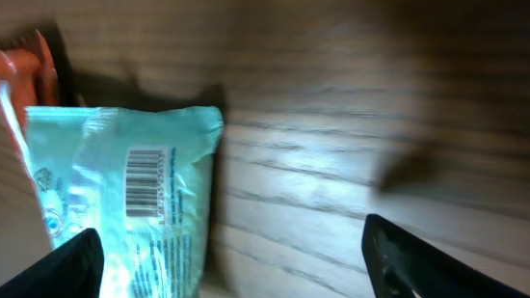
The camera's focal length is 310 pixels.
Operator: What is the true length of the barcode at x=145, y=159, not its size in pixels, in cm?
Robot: About 2.4 cm
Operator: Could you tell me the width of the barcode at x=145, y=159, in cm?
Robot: About 1.4 cm
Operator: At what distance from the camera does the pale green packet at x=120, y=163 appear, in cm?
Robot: About 11.4 cm
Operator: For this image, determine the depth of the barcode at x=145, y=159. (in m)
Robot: About 0.113 m
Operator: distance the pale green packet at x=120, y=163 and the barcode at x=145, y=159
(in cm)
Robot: About 1.0 cm
